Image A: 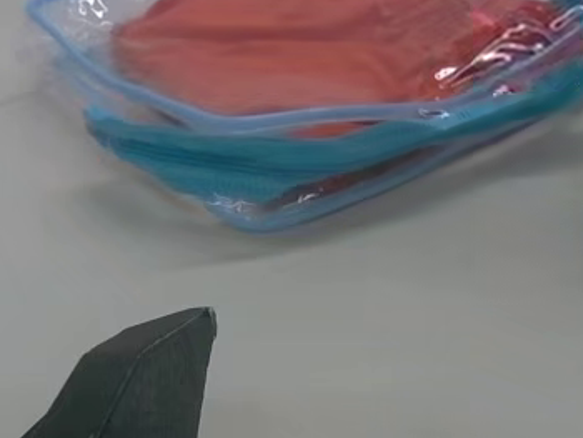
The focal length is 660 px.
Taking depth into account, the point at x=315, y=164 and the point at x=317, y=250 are 1.2 inches apart.
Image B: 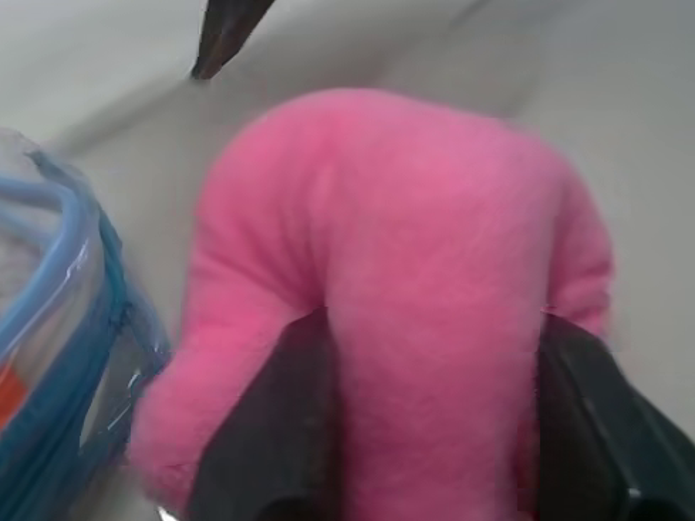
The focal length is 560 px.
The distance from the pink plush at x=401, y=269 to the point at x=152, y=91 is 8.4 inches.
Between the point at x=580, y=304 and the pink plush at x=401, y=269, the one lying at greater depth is the point at x=580, y=304.
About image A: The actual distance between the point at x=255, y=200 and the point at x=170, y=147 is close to 1.3 inches.
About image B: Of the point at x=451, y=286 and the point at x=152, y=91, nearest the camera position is the point at x=451, y=286.
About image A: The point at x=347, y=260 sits 8.9 inches from the camera.
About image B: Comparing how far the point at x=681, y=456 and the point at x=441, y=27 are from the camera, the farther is the point at x=441, y=27.
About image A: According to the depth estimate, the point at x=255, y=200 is 9.3 inches from the camera.
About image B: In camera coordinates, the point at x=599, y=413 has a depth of 2.5 inches.
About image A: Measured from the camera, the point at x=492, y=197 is 9.9 inches away.
